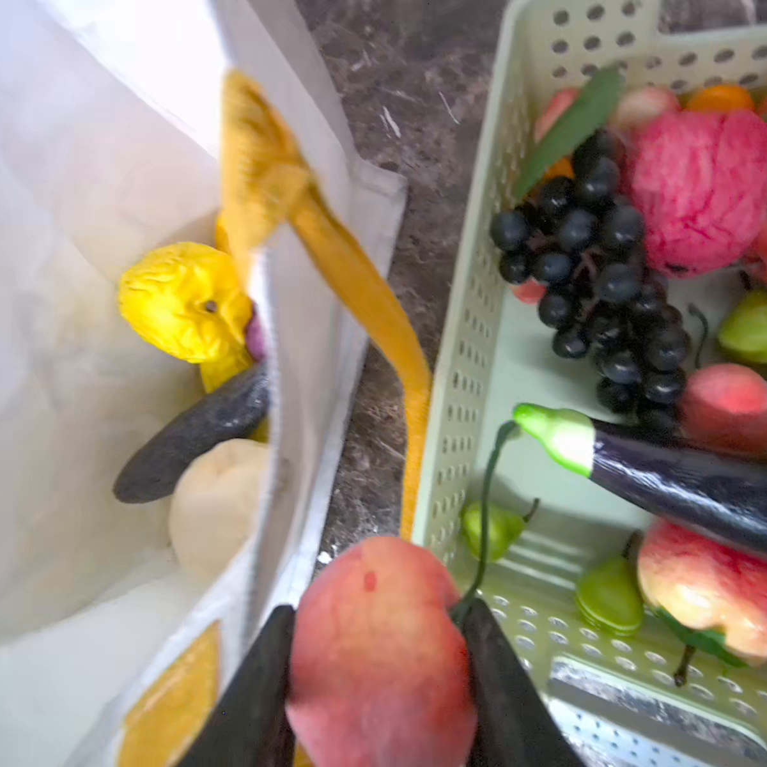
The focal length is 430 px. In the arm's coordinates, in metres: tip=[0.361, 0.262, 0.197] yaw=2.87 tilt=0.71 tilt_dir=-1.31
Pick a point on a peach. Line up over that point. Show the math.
Peach: at (379, 685)
Going straight down, the gripper lands at: (375, 624)
Gap right in the picture ≈ 0.009 m
Gap up in the picture ≈ 0.000 m
Picture right, in the arm's axes = (cos(yaw), sin(yaw)) = (cos(2.87), sin(2.87)) = (-0.963, 0.268)
Picture up, in the arm's axes = (-sin(yaw), cos(yaw)) = (-0.268, -0.963)
Move = gap right × picture right + gap up × picture up = 0.009 × (-0.963, 0.268) + 0.000 × (-0.268, -0.963) = (-0.009, 0.002) m
Target = tip + move = (0.361, 0.262) + (-0.009, 0.002) = (0.352, 0.264) m
Length of the move = √((-0.009)² + 0.002²) = 0.009 m
Lined up to begin with (within 0.02 m)? 0.009 < 0.02, so yes
